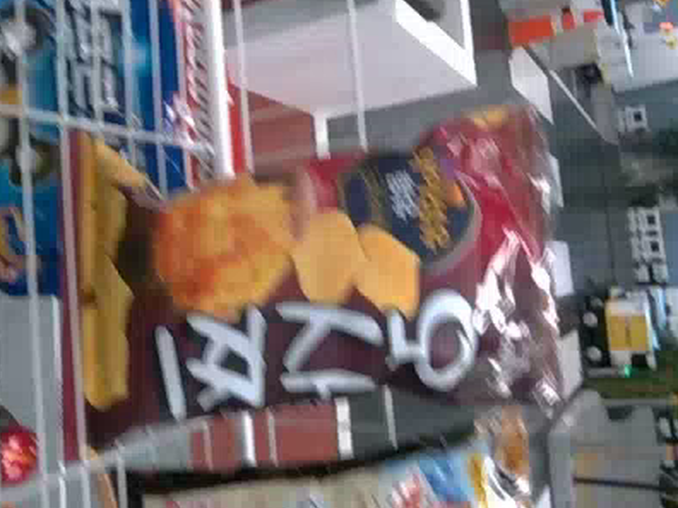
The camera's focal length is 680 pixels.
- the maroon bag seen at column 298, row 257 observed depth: 300 millimeters
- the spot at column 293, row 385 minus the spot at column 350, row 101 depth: -2126 millimeters
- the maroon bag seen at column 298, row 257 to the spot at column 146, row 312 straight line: 72 millimeters
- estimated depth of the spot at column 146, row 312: 294 millimeters
